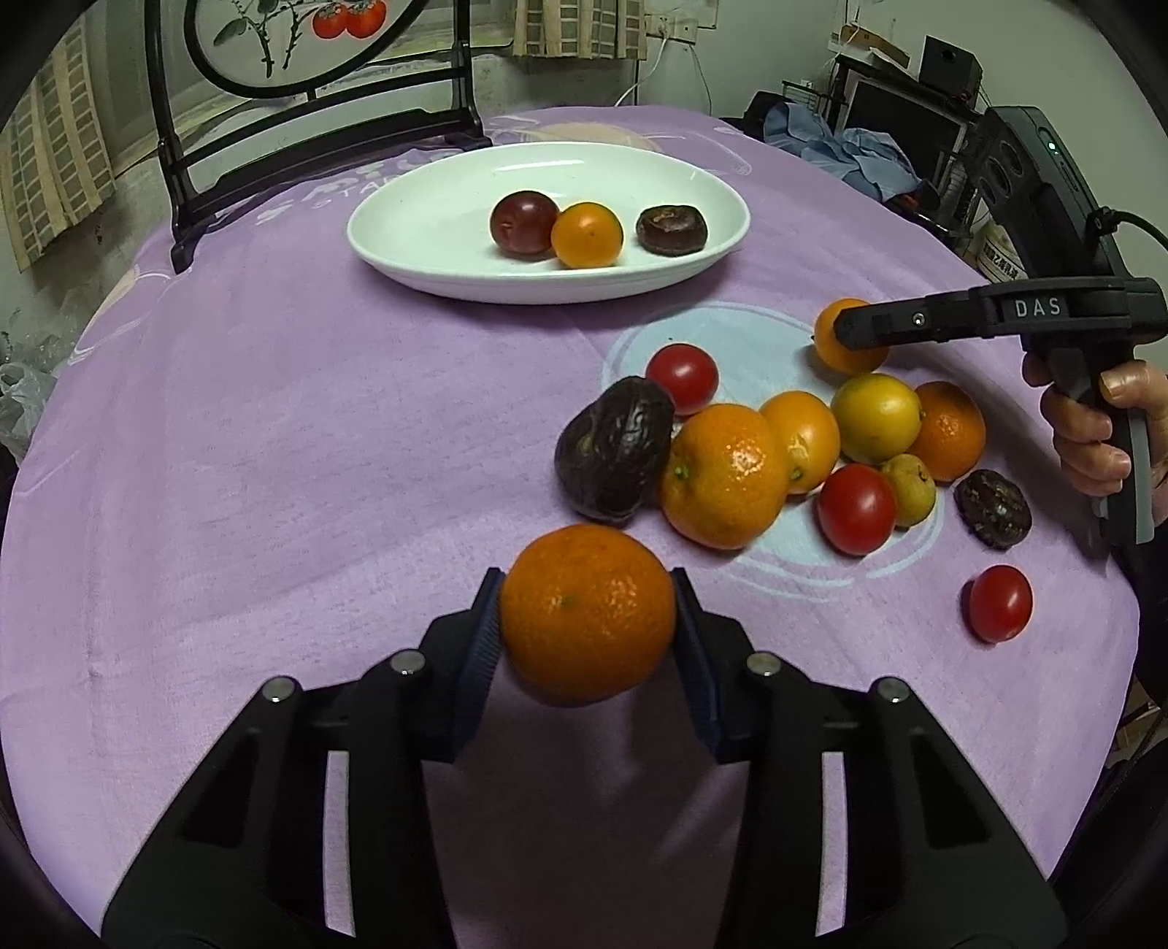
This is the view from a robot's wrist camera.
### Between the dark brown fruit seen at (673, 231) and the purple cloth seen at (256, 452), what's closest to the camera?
The purple cloth is the nearer one.

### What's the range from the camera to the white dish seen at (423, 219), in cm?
It's 26.8 centimetres away.

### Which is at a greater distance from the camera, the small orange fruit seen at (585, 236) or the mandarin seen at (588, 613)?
The small orange fruit is deeper.

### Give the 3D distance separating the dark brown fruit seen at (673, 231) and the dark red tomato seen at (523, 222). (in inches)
3.3 inches or so.

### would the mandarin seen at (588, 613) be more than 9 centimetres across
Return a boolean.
false

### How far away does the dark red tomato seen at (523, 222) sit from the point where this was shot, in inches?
8.3 inches from the camera.

